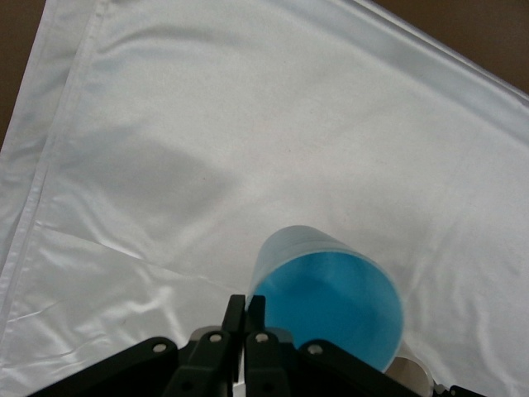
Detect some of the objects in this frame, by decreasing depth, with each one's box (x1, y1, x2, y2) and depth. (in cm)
1. white satin cloth: [0, 0, 529, 397], 35.6 cm
2. beige cup: [385, 342, 434, 397], 25.5 cm

